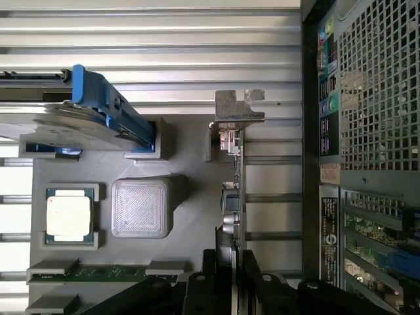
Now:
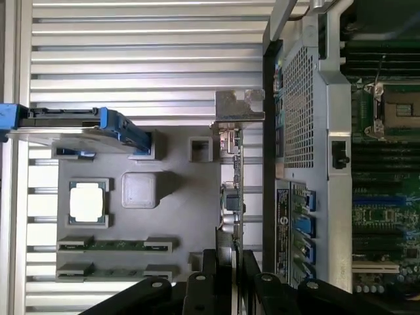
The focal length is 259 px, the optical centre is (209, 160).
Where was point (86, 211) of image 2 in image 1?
[69, 227]
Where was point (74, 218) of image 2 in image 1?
[52, 236]
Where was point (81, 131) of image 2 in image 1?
[45, 110]
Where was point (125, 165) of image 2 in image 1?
[120, 166]
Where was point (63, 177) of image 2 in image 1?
[38, 182]
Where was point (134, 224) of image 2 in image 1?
[132, 243]
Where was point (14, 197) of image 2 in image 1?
out of view
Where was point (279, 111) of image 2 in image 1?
[328, 94]
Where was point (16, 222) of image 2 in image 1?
out of view
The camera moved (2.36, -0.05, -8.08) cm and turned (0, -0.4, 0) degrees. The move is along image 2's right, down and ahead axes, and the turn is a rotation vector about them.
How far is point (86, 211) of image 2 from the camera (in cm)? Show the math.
In image 1: (69, 227)
Lens distortion: small
Without the rotation = (69, 227) rotated by (0, 0.4, 0) degrees = (71, 227)
Shift in y = 227 - 211 = 16 px
Pixels from centre = 227 - 160 = 67 px
Depth = (focal length × move down - pixels from centre × move ahead) / shift = (259 × (-0.05) - 67 × (-8.08)) / 16 = (-12.95 - (-541.36)) / 16 = 528.41 / 16 = 33.0 cm
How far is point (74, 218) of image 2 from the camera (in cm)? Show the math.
In image 1: (52, 236)
Lens distortion: small
Without the rotation = (52, 236) rotated by (0, 0.4, 0) degrees = (54, 236)
Shift in x = 54 - 74 = -20 px
Pixels from centre = 54 - 209 = -155 px
Depth = (focal length × move right - pixels from centre × move ahead) / shift = (259 × 2.36 - (-155) × (-8.08)) / (-20) = (611.24 - 1252.4) / (-20) = -641.16 / (-20) = 32.1 cm
